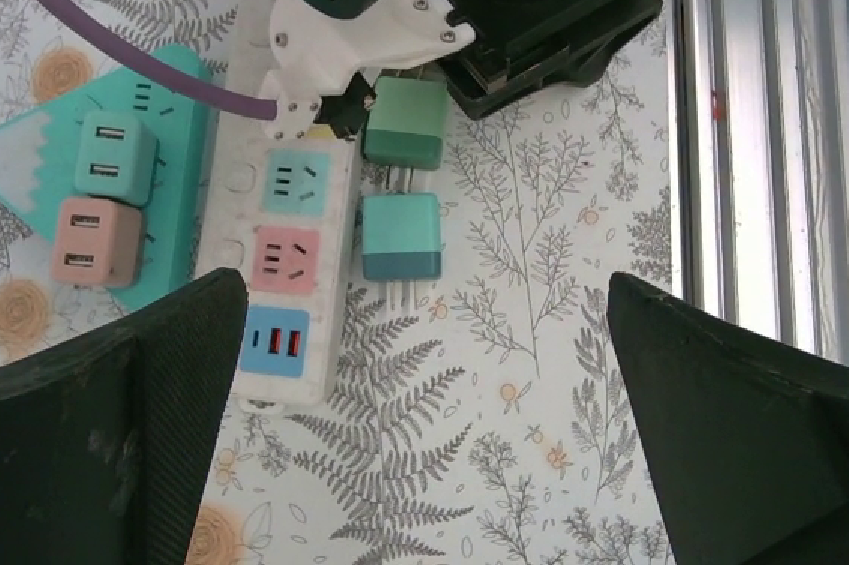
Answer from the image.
forward distance from the jaw tips along the approach axis to the white power strip - 99 millimetres
required lateral move for the white power strip - Left
